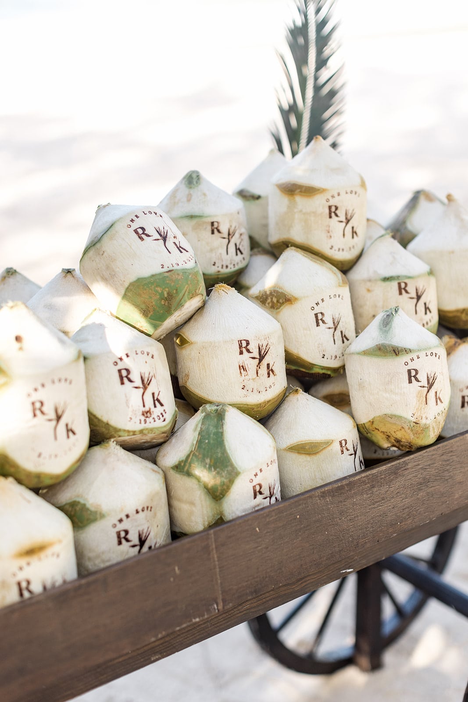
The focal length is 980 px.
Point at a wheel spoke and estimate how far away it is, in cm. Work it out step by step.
Location: (327, 616)
Opposite edges: (311, 653), (344, 578)
Size in the image = √((344 − 311)² + (653 − 578)²) = 82 px
Actual size ≈ 11.8 cm
Distance = focal length × actual size ÷ size in the image = 980 × 11.8 ÷ 82 = 141.0 cm
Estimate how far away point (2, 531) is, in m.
0.804
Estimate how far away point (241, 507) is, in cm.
88.5
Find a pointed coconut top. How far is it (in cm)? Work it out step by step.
Location: (105, 479)
Opposite edges: (41, 494), (160, 469)
Size in the image = √((160 − 41)² + (494 − 469)²) = 122 px
Actual size ≈ 10.7 cm
Distance = focal length × actual size ÷ size in the image = 980 × 10.7 ÷ 122 = 86.0 cm
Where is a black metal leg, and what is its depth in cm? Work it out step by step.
Location: (369, 618)
Opposite edges: (368, 670), (369, 567)
Size in the image = √((369 − 368)² + (670 − 567)²) = 103 px
Actual size ≈ 14.5 cm
Distance = focal length × actual size ÷ size in the image = 980 × 14.5 ÷ 103 = 138.0 cm
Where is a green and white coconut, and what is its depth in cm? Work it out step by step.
Location: (398, 382)
Opposite edges: (388, 310), (408, 449)
Size in the image = √((408 − 388)² + (449 − 310)²) = 140 px
Actual size ≈ 13.5 cm
Distance = focal length × actual size ÷ size in the image = 980 × 13.5 ÷ 140 = 94.5 cm
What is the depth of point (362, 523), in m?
0.923
